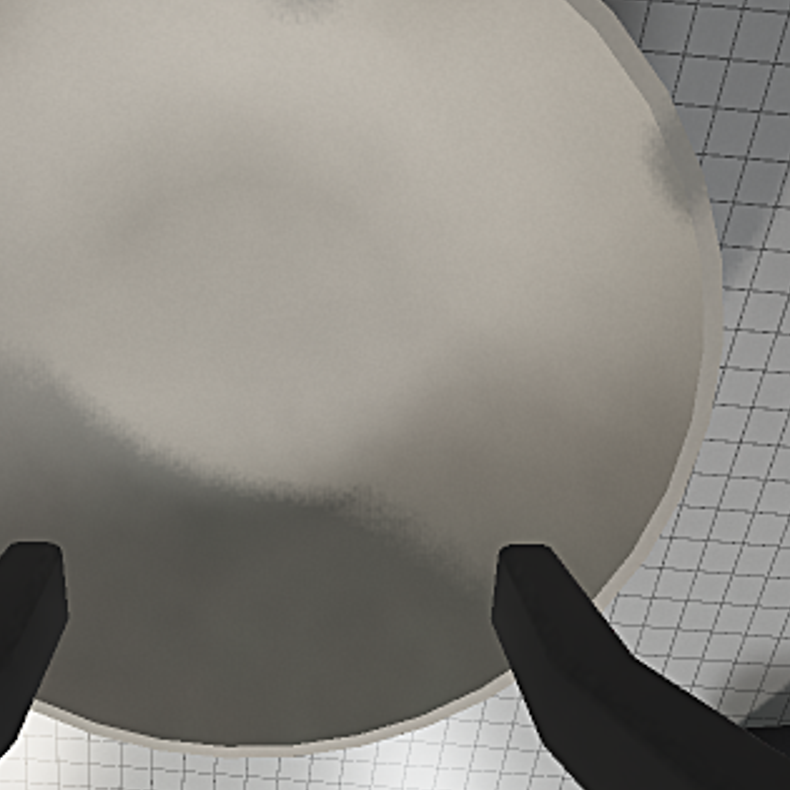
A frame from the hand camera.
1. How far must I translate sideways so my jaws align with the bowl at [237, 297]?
left: 0.9 centimeters
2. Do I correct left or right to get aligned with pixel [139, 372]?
left
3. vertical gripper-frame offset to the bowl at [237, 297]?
up: 2.3 centimeters
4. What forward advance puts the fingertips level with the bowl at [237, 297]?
roughly 6.4 centimeters
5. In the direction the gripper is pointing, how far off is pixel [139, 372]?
roughly 6.5 centimeters
